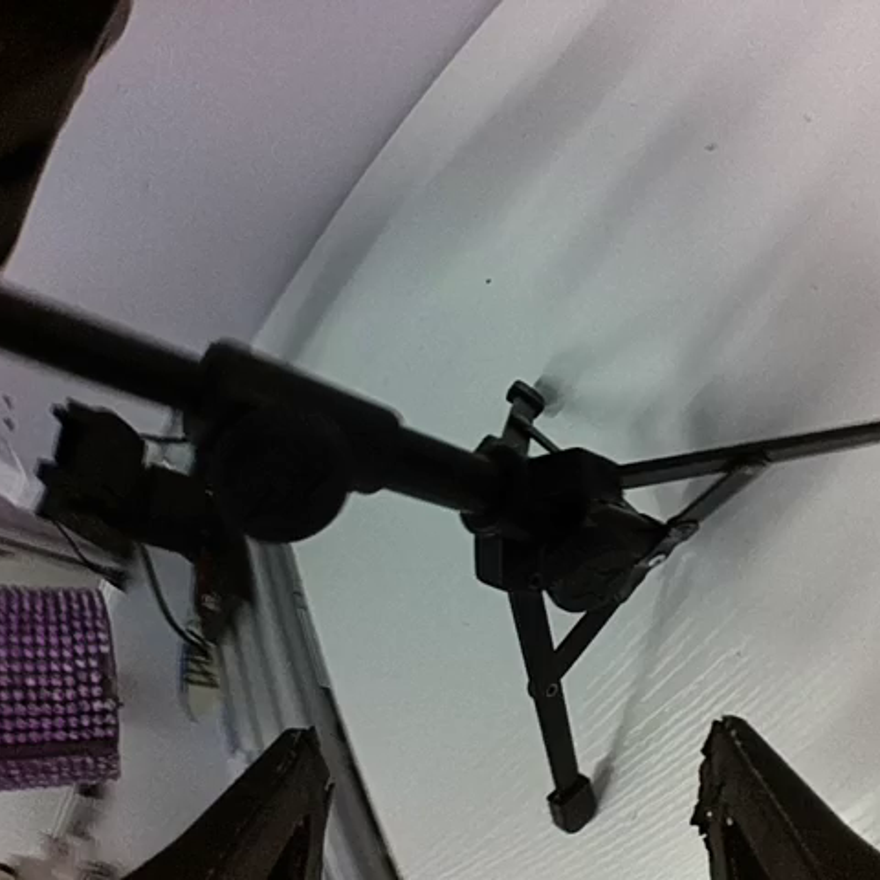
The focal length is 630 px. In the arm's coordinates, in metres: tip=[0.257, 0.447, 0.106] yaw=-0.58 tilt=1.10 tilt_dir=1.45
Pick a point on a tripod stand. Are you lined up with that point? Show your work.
Tripod stand: pixel (285, 440)
Where the gripper would land, going straight down: (754, 731)
Gap right in the picture ≈ -0.010 m
Gap up in the picture ≈ 0.047 m
Picture right, in the arm's axes = (cos(yaw), sin(yaw)) = (cos(-0.58), sin(-0.58)) = (0.836, -0.548)
Picture up, in the arm's axes = (-sin(yaw), cos(yaw)) = (0.548, 0.836)
Move = gap right × picture right + gap up × picture up = -0.010 × (0.836, -0.548) + 0.047 × (0.548, 0.836) = (0.017, 0.045) m
Target = tip + move = (0.257, 0.447) + (0.017, 0.045) = (0.274, 0.492) m
Distance to move = √(0.017² + 0.045²) = 0.048 m
Lined up (within 0.02 m)? 0.048 ≥ 0.02, so no
